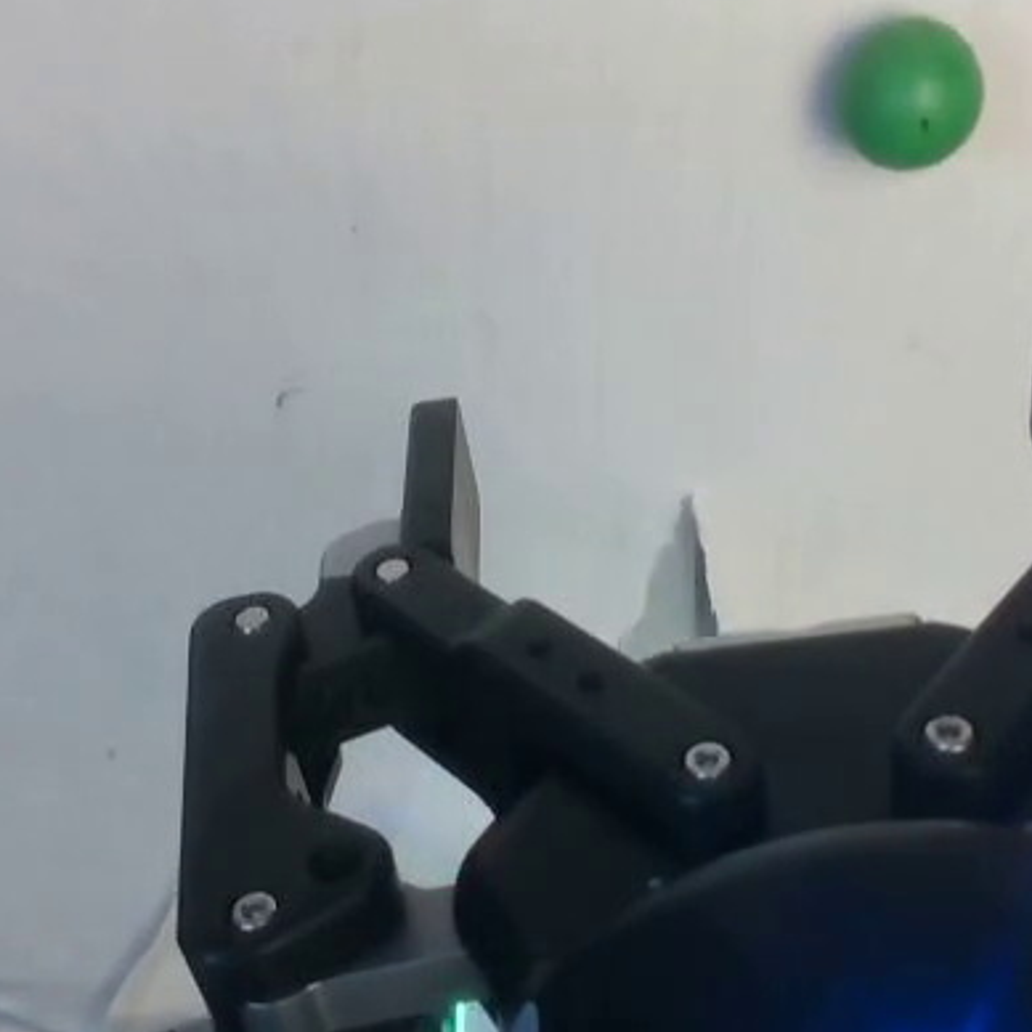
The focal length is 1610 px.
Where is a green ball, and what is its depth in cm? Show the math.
Position in the image: (908, 88)
Endpoints: (911, 17), (911, 168)
Size in the image = 168 − 17 = 151 px
True size ≈ 4.3 cm
Distance from the camera = focal length × true size / size in the image = 1610 × 4.3 / 151 = 45.8 cm
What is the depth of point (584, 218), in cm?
54.3
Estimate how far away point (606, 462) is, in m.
0.609
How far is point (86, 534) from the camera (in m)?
0.632
